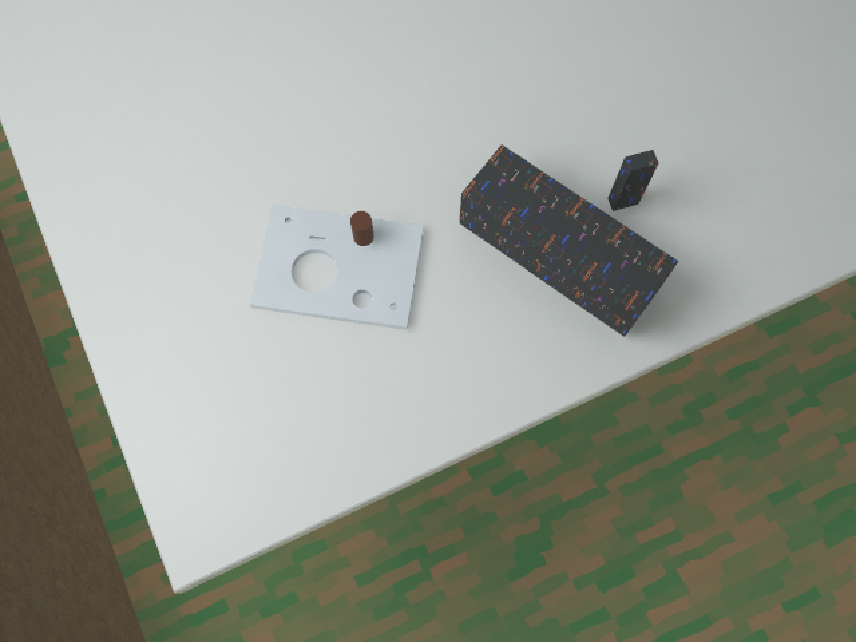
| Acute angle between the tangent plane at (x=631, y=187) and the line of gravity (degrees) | 0 |
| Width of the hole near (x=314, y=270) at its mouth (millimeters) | 51 |
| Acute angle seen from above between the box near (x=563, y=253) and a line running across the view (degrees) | 37 |
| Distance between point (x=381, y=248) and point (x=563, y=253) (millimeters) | 207 |
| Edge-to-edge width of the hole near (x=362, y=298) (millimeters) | 22 |
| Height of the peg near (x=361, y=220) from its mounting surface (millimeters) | 43 |
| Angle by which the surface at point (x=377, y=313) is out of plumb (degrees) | 90 |
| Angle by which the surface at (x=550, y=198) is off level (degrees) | 0 |
